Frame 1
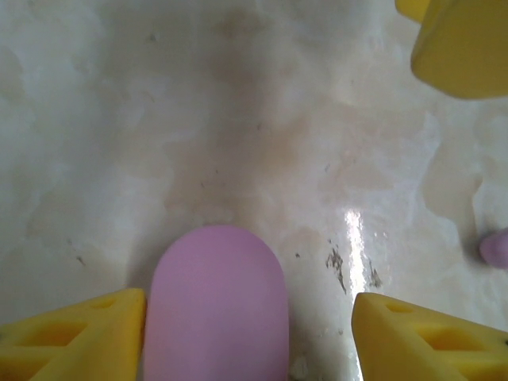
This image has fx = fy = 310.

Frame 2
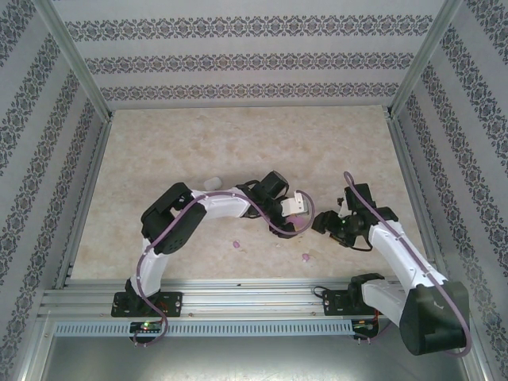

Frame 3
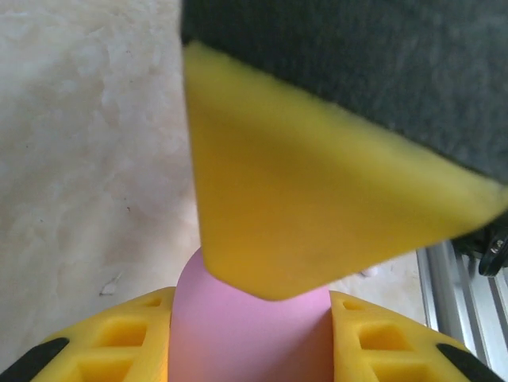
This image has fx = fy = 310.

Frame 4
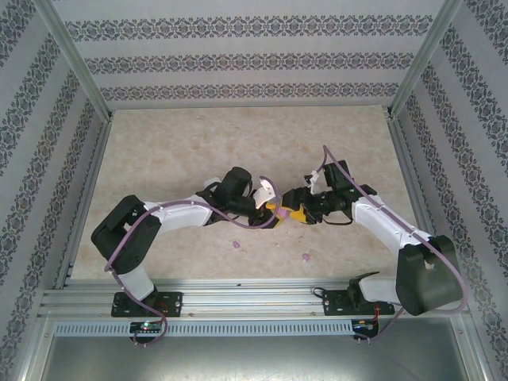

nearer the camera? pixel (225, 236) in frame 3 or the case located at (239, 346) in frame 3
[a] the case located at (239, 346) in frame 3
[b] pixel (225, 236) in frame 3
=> [b] pixel (225, 236) in frame 3
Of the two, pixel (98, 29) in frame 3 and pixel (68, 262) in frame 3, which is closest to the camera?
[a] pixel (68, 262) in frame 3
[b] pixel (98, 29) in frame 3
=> [a] pixel (68, 262) in frame 3
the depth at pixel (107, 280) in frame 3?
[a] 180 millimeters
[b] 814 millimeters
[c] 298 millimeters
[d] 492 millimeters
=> [a] 180 millimeters
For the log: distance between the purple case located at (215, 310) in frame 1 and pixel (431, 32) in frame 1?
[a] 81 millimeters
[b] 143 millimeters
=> [a] 81 millimeters
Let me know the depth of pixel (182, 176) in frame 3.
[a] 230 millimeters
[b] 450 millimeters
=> [a] 230 millimeters
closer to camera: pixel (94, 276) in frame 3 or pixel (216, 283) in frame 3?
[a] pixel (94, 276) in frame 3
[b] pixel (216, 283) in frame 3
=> [b] pixel (216, 283) in frame 3
